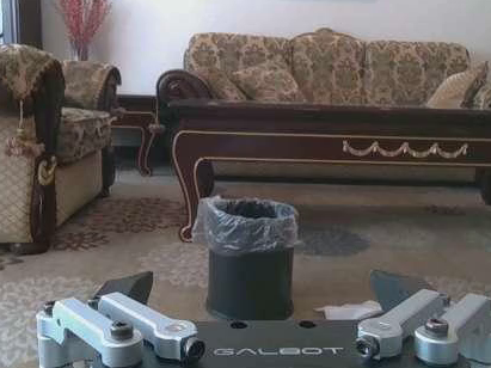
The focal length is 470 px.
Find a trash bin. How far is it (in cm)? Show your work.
Position in the image: (249, 234)
Edge pixels: (209, 258), (292, 260)
Apparent size = sqrt((292 - 209)**2 + (260 - 258)**2) = 83 px
True size ~ 20.0 cm
Distance = focal length * true size / apparent size = 470 * 20.0 / 83 = 113.3 cm
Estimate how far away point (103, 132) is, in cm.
198.1
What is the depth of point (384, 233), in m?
1.92
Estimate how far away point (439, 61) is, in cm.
337.5
